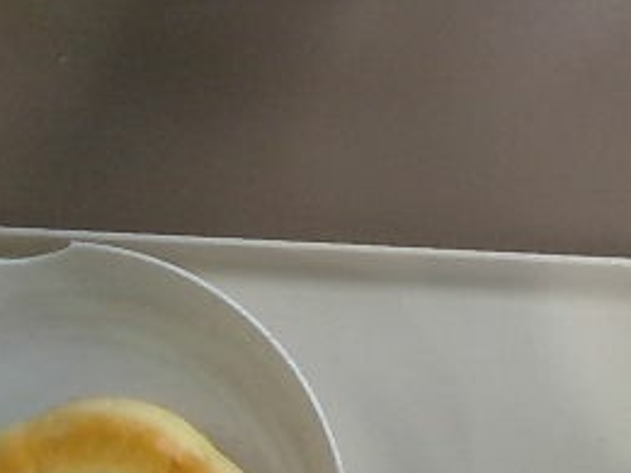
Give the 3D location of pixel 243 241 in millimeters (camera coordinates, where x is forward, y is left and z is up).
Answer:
(377, 23, -2)

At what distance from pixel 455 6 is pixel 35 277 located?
0.551 ft

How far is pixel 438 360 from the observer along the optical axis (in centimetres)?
36.1

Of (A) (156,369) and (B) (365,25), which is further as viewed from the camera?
(B) (365,25)

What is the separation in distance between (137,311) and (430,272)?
0.09 meters

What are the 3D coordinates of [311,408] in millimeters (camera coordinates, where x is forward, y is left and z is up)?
(335, 1, -51)

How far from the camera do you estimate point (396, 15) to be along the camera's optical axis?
0.40 meters

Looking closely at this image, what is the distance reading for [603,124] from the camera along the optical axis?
14.75 inches

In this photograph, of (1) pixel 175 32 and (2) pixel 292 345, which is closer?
(2) pixel 292 345

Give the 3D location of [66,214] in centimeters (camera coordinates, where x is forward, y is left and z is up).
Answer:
(39.9, 8.3, 0.7)

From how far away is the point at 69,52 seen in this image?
41.7cm

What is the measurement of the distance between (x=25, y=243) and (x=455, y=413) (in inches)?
6.02

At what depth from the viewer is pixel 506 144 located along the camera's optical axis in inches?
14.91

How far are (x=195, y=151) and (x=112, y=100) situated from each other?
1.42 inches

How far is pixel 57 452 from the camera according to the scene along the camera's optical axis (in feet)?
1.12

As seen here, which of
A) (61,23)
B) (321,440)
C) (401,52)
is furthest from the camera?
(61,23)

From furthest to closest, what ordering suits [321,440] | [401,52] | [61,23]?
[61,23]
[401,52]
[321,440]

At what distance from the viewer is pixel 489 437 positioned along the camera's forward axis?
35.1 centimetres

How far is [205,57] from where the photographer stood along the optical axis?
0.41 m

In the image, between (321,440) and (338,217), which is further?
(338,217)

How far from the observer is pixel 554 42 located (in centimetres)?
38.6

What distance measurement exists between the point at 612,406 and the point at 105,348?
163 mm

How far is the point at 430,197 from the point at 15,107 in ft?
0.49
